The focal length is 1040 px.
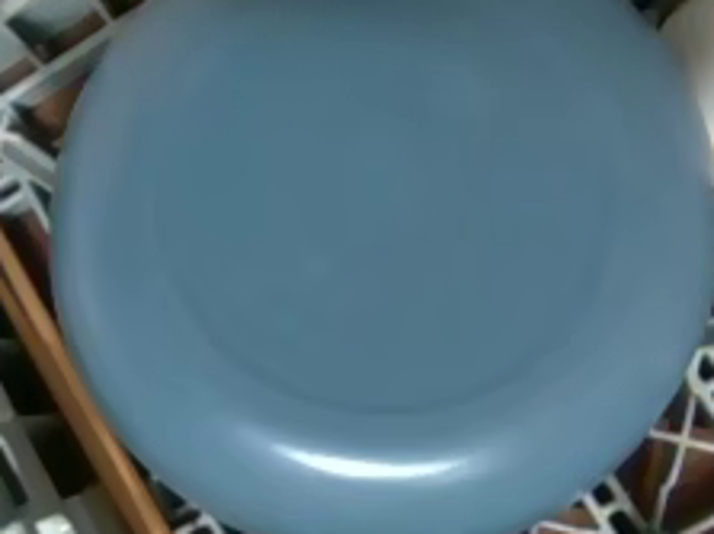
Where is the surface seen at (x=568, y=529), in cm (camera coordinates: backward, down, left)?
(-36.3, 8.8, -6.8)

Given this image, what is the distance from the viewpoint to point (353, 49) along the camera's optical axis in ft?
0.932

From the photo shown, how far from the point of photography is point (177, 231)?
28.1cm

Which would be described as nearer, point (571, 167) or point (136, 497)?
point (571, 167)

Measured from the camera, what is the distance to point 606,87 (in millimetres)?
286

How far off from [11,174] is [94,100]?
88mm

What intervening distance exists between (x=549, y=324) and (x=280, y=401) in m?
0.071

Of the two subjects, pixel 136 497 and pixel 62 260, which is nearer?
pixel 62 260

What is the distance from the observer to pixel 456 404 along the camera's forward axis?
0.905 ft

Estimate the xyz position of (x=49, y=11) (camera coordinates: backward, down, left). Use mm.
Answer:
(-362, -92, 110)

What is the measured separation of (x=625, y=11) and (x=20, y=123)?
219mm

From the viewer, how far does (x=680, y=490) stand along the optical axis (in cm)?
36.7

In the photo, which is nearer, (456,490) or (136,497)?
(456,490)

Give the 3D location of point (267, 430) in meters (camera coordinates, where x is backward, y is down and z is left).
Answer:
(-0.277, 0.043, 0.025)

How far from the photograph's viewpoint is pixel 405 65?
0.929 ft

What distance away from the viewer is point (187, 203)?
28.1cm

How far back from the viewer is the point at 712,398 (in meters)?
0.365

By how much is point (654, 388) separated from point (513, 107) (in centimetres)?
8.3

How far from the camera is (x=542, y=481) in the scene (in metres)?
0.288

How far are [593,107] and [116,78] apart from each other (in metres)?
0.128

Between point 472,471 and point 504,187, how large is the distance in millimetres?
74
